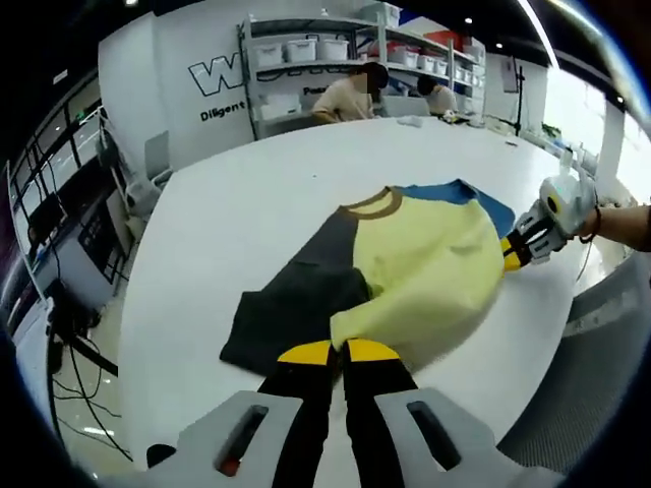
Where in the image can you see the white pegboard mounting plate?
I can't spot any white pegboard mounting plate.
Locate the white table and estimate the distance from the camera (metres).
(254, 203), 0.440 meters
